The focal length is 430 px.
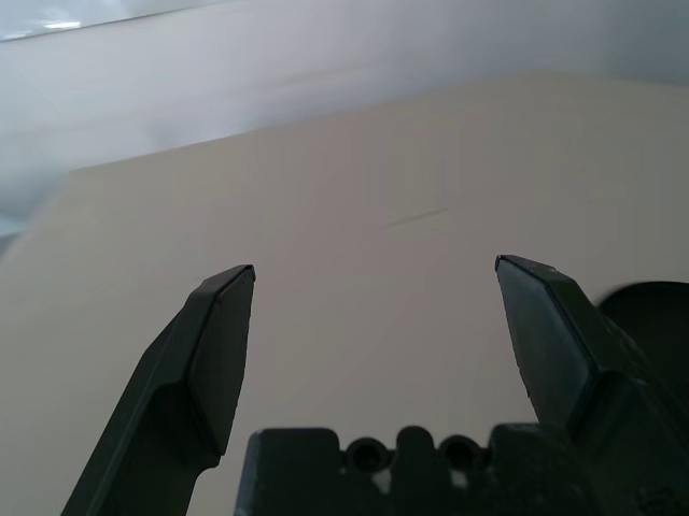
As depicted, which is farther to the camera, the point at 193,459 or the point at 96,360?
the point at 96,360

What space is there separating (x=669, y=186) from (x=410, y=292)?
0.355 m

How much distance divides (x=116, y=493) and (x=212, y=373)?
3.0 cm

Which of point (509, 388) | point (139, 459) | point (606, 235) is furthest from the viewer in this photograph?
point (606, 235)

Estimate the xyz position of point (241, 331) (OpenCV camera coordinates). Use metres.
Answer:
(-0.027, 0.019, 0.111)

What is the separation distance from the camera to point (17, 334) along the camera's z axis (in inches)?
15.21

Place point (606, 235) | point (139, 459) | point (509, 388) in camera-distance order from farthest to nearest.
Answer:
point (606, 235) → point (509, 388) → point (139, 459)

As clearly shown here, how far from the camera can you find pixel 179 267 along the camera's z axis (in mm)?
456

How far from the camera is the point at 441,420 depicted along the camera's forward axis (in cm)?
26.2

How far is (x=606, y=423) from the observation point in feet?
0.250

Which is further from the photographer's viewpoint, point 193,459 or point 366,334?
point 366,334

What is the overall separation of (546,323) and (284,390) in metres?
0.234

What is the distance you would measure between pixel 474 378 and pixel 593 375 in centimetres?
22.5

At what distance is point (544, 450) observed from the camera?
6.0 centimetres

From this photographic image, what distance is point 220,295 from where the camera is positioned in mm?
100

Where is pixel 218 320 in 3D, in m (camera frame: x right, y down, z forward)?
(-0.028, 0.014, 0.096)

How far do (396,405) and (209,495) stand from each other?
12.1 centimetres

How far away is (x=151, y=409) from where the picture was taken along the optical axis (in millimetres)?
73

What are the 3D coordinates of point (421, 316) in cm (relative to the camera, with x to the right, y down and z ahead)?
(6.3, 4.6, 34.8)

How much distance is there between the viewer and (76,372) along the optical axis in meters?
0.335

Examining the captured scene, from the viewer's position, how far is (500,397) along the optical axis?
0.893 feet

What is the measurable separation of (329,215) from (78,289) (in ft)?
0.939
